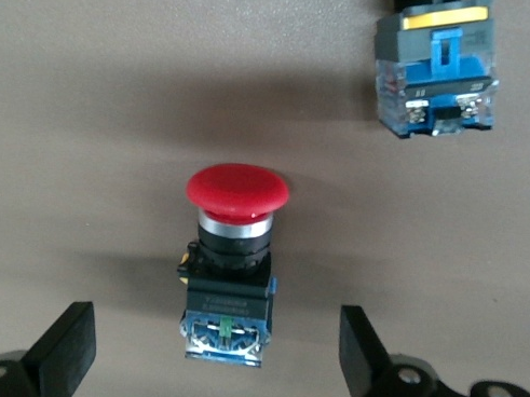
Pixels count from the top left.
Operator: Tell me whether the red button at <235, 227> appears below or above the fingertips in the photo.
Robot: Above
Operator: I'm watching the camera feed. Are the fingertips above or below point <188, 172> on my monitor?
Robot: Below
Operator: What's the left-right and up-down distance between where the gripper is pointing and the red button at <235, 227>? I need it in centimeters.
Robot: Right 0.6 cm; up 3.8 cm
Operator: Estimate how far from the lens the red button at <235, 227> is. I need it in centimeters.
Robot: 15.2 cm
